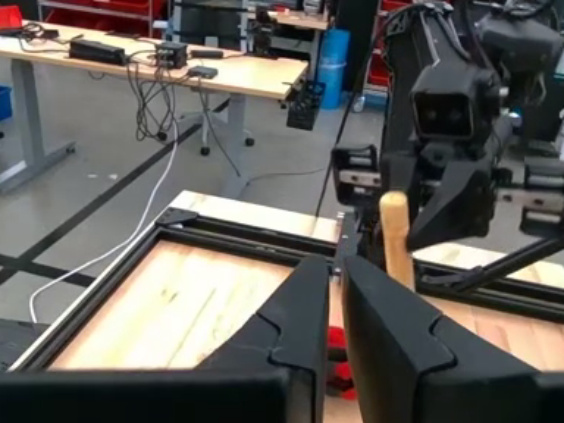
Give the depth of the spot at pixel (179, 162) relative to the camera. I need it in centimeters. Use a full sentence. The spot at pixel (179, 162) lies at roughly 317.9 cm from the camera.
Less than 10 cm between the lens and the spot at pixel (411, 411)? yes
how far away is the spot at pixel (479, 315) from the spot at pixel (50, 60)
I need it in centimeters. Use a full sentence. Measured in 3D, the distance from the spot at pixel (50, 60) to the spot at pixel (479, 315) is 212.0 cm.
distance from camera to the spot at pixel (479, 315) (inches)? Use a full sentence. In this image, the depth of the spot at pixel (479, 315) is roughly 29.0 in.
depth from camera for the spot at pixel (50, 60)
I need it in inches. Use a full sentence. In camera coordinates, the spot at pixel (50, 60) has a depth of 84.2 in.
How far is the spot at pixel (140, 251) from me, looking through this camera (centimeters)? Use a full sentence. In camera coordinates, the spot at pixel (140, 251) has a depth of 77.7 cm.
